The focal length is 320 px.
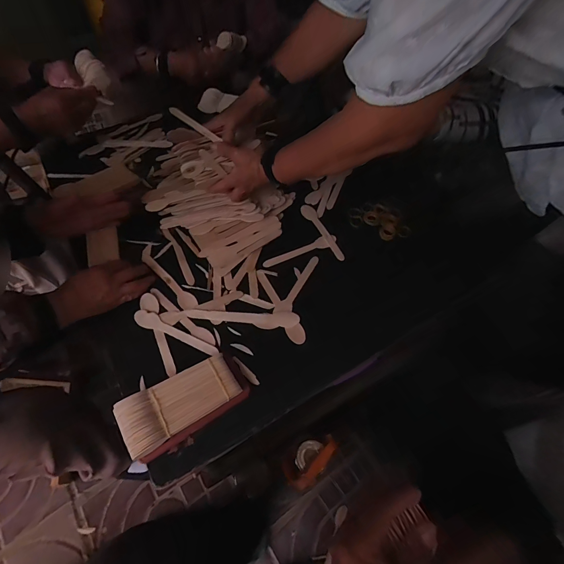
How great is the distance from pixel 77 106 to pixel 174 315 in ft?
1.674

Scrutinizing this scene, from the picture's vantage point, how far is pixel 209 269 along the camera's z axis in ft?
1.970

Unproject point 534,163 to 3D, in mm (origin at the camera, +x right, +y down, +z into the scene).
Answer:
(359, -169, 457)

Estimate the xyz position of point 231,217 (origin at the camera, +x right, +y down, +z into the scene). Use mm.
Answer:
(-101, -129, 640)

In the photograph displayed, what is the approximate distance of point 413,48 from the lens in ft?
0.905

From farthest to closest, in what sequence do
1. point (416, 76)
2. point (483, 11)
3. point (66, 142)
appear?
point (66, 142)
point (416, 76)
point (483, 11)

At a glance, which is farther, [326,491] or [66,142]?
[66,142]

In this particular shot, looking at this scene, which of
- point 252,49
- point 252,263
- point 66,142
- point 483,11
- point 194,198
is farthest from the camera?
point 252,49

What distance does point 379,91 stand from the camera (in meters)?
0.307

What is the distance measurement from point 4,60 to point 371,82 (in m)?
1.194

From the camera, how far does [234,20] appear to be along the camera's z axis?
1.047 meters

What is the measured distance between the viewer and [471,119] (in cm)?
77.3

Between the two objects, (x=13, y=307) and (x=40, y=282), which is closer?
(x=13, y=307)

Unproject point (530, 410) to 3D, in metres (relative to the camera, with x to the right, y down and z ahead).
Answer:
(0.671, 0.346, 0.869)

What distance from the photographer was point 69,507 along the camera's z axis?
748mm

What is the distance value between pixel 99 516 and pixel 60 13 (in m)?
1.805

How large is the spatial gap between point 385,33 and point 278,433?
65.0cm

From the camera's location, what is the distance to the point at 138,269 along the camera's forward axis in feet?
1.897

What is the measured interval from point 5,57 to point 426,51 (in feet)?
4.073

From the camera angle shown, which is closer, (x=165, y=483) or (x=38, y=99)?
(x=165, y=483)

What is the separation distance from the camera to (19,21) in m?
0.950

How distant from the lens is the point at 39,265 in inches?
33.82
